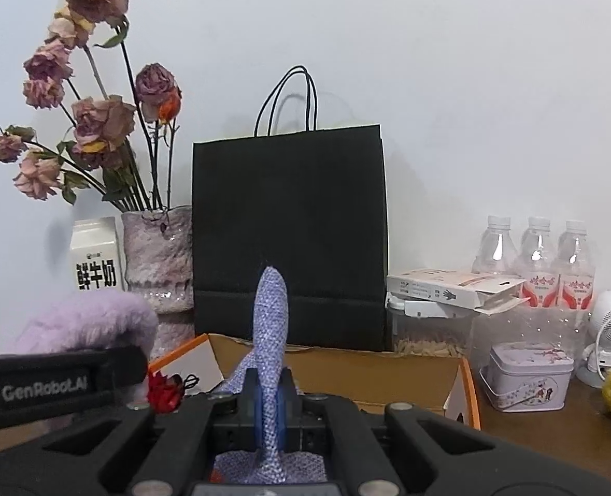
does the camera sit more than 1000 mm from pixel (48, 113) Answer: No.
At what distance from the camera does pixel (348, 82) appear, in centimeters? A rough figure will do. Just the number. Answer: 52
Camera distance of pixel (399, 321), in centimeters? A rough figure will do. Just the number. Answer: 45
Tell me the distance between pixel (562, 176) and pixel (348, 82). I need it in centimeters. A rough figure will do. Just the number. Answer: 34
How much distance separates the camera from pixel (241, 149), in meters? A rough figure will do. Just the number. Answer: 0.47
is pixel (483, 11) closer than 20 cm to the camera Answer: No.
